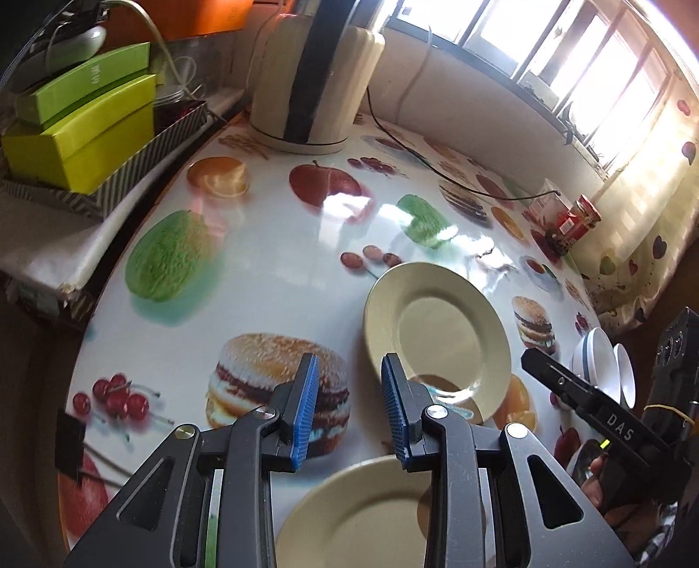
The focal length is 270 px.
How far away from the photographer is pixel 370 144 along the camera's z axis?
0.375 meters

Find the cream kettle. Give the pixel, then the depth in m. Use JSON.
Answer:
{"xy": [315, 83], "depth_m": 0.221}

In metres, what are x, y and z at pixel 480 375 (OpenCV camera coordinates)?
(0.114, 0.071, 0.203)

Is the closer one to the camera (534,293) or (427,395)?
(427,395)

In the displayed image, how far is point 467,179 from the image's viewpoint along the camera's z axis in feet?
1.426

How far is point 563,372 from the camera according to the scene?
132 mm

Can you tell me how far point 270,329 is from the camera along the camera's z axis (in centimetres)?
18.1

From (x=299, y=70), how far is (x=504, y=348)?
34.9 cm

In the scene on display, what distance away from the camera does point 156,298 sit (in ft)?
0.528

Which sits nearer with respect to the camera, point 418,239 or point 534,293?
point 418,239

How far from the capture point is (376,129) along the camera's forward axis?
0.420 meters

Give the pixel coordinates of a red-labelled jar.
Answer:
(583, 219)

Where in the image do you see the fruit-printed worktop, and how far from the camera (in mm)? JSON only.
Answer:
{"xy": [271, 245], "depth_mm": 217}

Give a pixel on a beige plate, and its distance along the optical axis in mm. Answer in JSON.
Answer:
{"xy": [437, 332], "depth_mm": 215}

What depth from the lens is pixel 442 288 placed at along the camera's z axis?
0.236 meters

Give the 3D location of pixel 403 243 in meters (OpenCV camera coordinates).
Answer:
(0.058, -0.051, 0.270)

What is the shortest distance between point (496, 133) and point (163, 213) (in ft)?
2.076

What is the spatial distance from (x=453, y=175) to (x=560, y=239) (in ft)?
0.854

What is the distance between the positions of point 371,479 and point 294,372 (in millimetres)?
87

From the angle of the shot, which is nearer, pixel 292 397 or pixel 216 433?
pixel 216 433

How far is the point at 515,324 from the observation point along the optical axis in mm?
268
